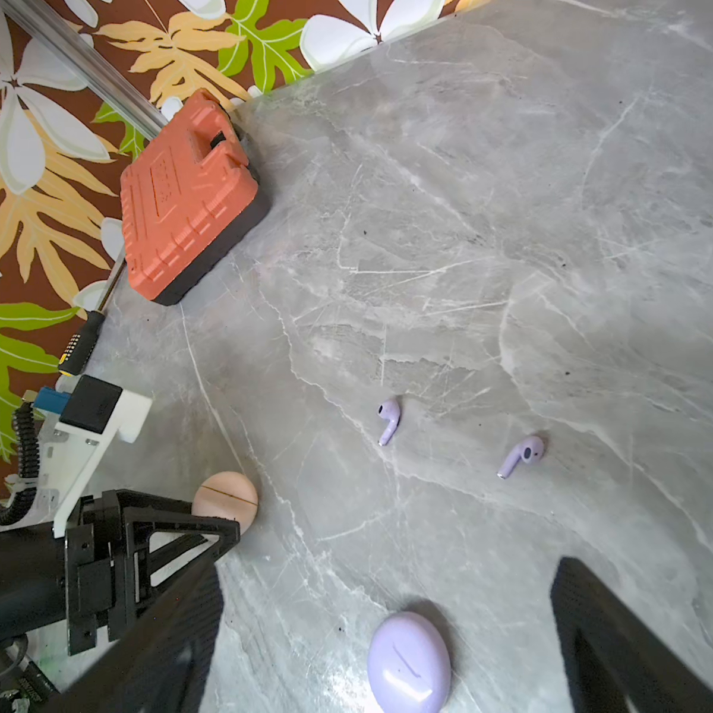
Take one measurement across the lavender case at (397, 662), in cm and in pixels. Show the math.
Real size ~ 4.8 cm
Edges: (367, 662), (450, 662)
Apparent size = 450 - 367 = 83 px
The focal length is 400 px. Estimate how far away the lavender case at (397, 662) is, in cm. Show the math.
Distance = focal length * real size / apparent size = 400 * 4.8 / 83 = 23.1 cm
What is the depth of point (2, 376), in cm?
59.1
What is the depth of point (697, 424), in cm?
21.2
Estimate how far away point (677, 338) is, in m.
0.231
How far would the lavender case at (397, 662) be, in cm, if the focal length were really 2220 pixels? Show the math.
Distance = focal length * real size / apparent size = 2220 * 4.8 / 83 = 128.4 cm
